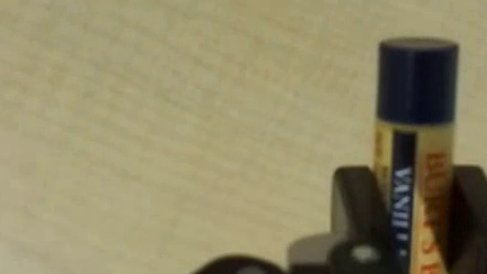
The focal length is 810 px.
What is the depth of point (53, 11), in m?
0.22
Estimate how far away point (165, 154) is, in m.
0.25
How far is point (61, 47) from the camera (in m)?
0.23
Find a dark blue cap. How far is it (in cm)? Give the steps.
Position in the image: (419, 59)
Edges: (415, 125), (419, 38)
Apparent size = √((419 − 415)² + (125 − 38)²) = 87 px
Actual size ≈ 1.6 cm
Depth = focal length × actual size / apparent size = 810 × 1.6 / 87 = 14.9 cm
